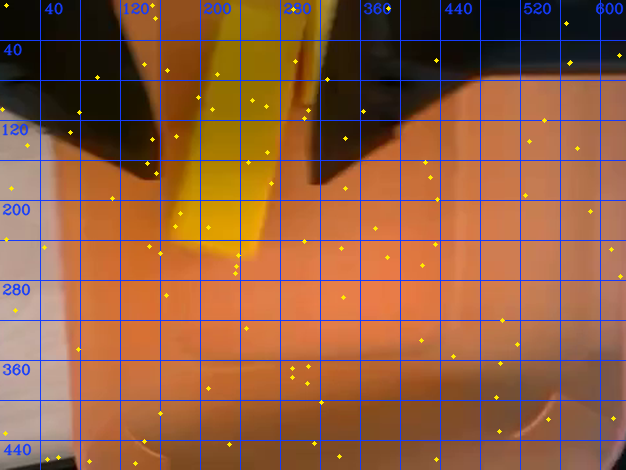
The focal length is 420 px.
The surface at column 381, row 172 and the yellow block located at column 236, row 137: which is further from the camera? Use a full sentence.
As for the surface at column 381, row 172 and the yellow block located at column 236, row 137, the farther away is the surface at column 381, row 172.
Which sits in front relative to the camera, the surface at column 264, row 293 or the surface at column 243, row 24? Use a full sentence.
The surface at column 264, row 293 and the surface at column 243, row 24 differ in depth, and the closer of them is the surface at column 243, row 24.
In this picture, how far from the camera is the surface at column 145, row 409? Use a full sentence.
In camera coordinates, the surface at column 145, row 409 has a depth of 0.151 metres.
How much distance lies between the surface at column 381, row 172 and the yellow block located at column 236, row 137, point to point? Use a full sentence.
The segment joining the surface at column 381, row 172 and the yellow block located at column 236, row 137 has a length of 0.061 metres.
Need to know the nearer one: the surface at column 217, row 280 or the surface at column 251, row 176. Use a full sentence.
From the camera's viewpoint, the closer of the surface at column 217, row 280 and the surface at column 251, row 176 is the surface at column 251, row 176.
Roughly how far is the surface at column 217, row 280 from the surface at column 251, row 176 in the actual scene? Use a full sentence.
Between the surface at column 217, row 280 and the surface at column 251, row 176, the distance is 0.049 metres.
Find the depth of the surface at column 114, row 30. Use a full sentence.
The surface at column 114, row 30 appears at a camera distance of 0.079 metres.
